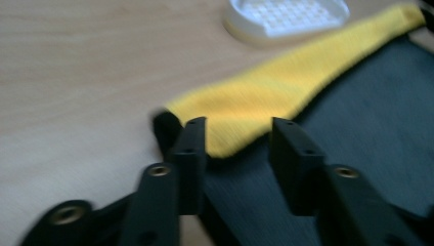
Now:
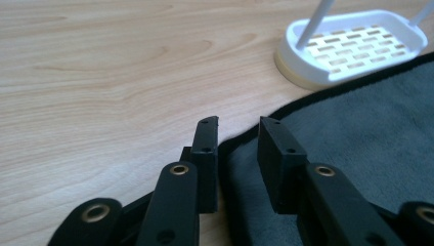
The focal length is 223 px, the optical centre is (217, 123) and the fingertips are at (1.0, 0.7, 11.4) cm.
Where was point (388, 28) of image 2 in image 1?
[319, 1]
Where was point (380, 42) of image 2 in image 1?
[312, 10]
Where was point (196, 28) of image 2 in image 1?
out of view
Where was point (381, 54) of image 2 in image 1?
[313, 19]
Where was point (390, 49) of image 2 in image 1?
[320, 16]
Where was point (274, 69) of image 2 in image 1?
[223, 29]
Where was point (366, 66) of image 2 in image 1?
[301, 26]
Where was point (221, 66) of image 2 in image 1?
[176, 25]
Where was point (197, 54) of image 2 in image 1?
[154, 15]
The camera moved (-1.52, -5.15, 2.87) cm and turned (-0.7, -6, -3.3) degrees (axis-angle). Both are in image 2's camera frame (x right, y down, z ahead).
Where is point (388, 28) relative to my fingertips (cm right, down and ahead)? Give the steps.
In image 1: (319, 1)
Lens distortion: small
Without the rotation = (319, 1) rotated by (0.7, 6, 3.3) degrees = (357, -3)
Disparity in x = 357 - 388 = -31 px
Pixels from centre = 357 - 217 = 140 px
Depth = (focal length * move right - pixels from centre * move ahead) / disparity = (223 * (-1.52) - 140 * 2.87) / (-31) = (-338.96 - 401.8) / (-31) = -740.76 / (-31) = 23.9 cm
Right of the camera ≈ 18.6 cm
Down from the camera ≈ -10.3 cm
Offset = (right, down, depth) - fingertips = (18.6, -10.3, 23.9) - (1.0, 0.7, 11.4) = (17.6, -11.0, 12.5) cm
Between the fingers? no
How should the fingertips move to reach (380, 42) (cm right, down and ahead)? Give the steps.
In image 1: (312, 10)
Lens distortion: small
Without the rotation = (312, 10) rotated by (0.7, 6, 3.3) degrees = (349, 7)
Disparity in y = 7 - 42 = -35 px
Pixels from centre = 7 - 123 = -116 px
Depth = (focal length * move down - pixels from centre * move ahead) / disparity = (223 * (-5.15) - (-116) * 2.87) / (-35) = (-1148.45 - (-332.92)) / (-35) = -815.53 / (-35) = 23.3 cm
Right of the camera ≈ 17.2 cm
Down from the camera ≈ -8.5 cm
Offset = (right, down, depth) - fingertips = (17.2, -8.5, 23.3) - (1.0, 0.7, 11.4) = (16.2, -9.2, 11.9) cm
Between the fingers? no
